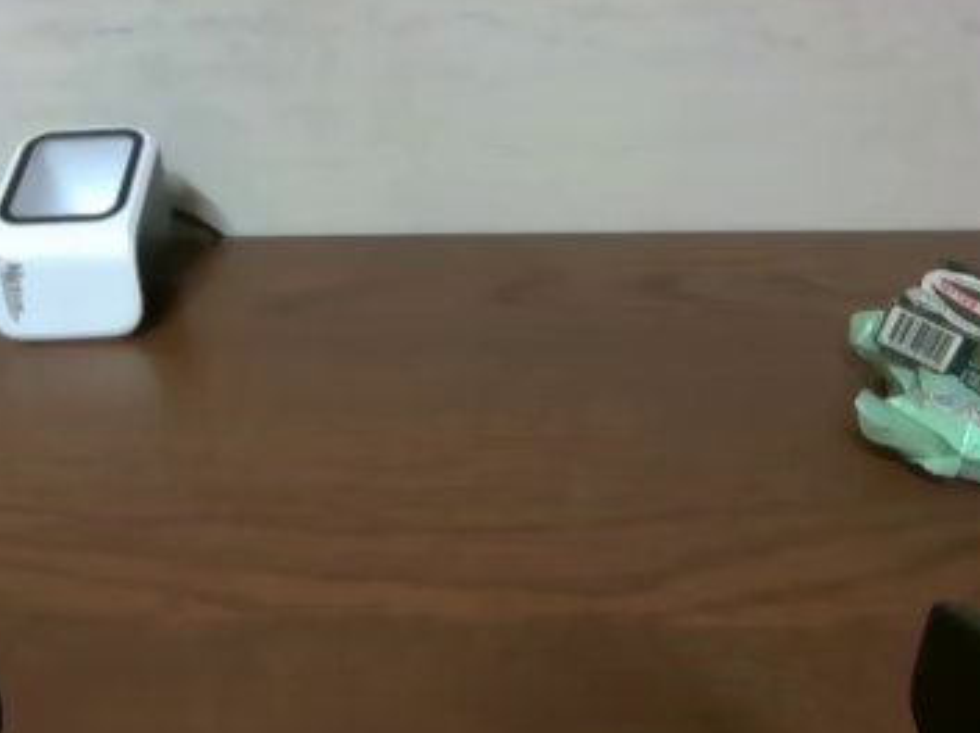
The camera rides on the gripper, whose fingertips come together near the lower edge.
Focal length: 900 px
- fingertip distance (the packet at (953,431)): 0.35 metres.
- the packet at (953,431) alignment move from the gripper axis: Right 0.21 metres, then down 0.10 metres.
